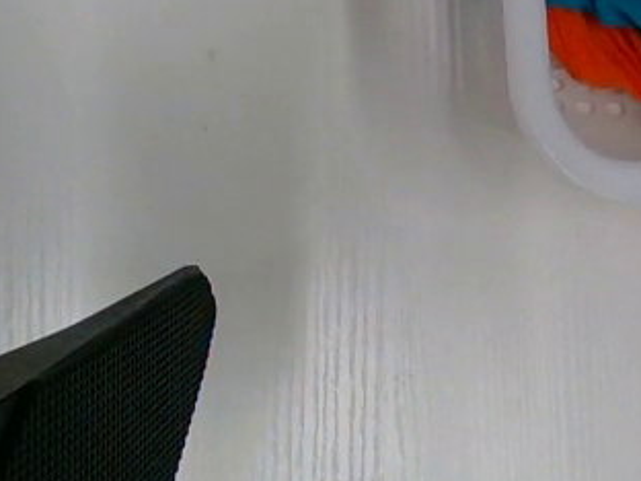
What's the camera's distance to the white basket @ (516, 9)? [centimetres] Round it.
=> 22 centimetres
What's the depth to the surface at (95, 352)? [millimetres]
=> 112 millimetres
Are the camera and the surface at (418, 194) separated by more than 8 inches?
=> Yes
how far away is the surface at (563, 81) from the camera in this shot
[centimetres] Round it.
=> 33 centimetres
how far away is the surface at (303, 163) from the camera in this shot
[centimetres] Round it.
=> 31 centimetres
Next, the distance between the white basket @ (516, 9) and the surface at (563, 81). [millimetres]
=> 123 millimetres
